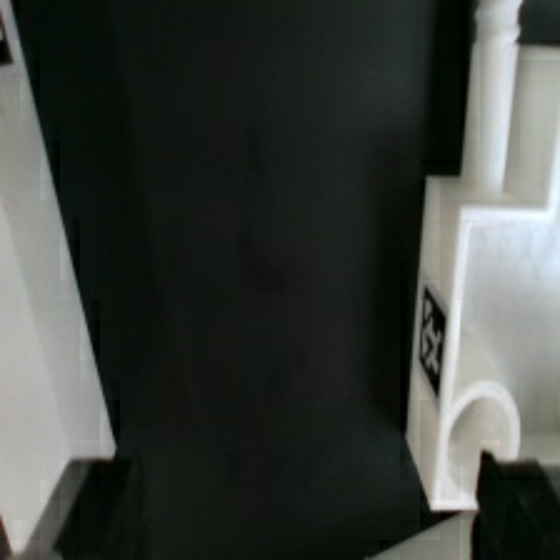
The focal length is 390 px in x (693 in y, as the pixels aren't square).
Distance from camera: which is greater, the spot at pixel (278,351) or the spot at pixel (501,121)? Probably the spot at pixel (278,351).
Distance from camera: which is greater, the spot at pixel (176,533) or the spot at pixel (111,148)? Probably the spot at pixel (176,533).
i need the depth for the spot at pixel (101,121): The camera is 15.2 centimetres from the spot at pixel (101,121).
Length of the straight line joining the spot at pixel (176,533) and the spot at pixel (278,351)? It comes to 7.2 centimetres.
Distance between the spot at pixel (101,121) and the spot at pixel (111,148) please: ~0.7 centimetres
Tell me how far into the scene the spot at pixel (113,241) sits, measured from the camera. Depth: 16.1 centimetres.
